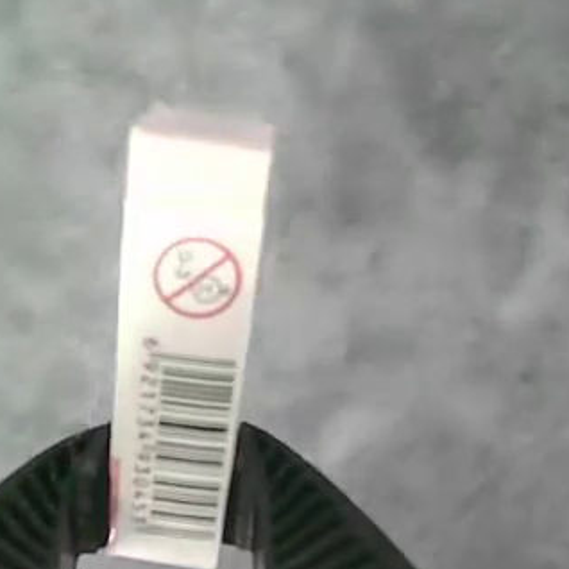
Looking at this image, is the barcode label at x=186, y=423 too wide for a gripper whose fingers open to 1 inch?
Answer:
No
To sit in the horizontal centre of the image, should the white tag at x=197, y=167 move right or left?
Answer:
Right
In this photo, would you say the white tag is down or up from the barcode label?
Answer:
Up
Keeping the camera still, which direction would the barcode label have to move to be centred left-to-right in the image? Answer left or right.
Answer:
Right
